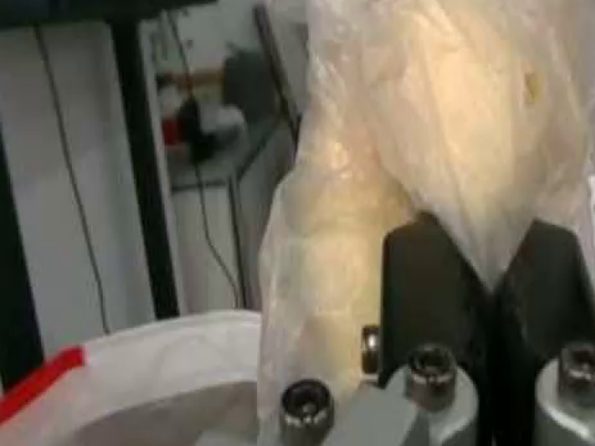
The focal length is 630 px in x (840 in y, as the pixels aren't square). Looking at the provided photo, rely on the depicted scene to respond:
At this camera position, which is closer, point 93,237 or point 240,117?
point 93,237

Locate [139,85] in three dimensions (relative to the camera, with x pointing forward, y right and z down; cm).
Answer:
(136.9, -31.9, -21.5)

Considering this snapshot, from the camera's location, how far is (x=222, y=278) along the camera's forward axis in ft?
6.325

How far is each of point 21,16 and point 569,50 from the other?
837mm

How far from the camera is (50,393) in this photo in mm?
288

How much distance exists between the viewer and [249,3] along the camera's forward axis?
9.285 feet

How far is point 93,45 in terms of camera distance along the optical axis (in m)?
1.359

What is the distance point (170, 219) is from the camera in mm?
1622

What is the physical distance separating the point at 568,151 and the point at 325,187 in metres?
0.052

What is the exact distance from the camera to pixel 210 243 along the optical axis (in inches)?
74.87

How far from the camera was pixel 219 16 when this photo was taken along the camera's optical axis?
2.839 m

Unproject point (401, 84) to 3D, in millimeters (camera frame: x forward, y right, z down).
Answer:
(123, 21, -21)

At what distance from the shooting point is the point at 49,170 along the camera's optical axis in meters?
1.177

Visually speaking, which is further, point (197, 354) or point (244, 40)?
point (244, 40)

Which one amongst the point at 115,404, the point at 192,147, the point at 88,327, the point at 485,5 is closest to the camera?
the point at 485,5

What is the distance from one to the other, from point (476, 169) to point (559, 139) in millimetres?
21

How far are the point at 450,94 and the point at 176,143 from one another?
205.8 centimetres

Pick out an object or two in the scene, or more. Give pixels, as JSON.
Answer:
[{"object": "knotted clear bag", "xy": [437, 73]}]
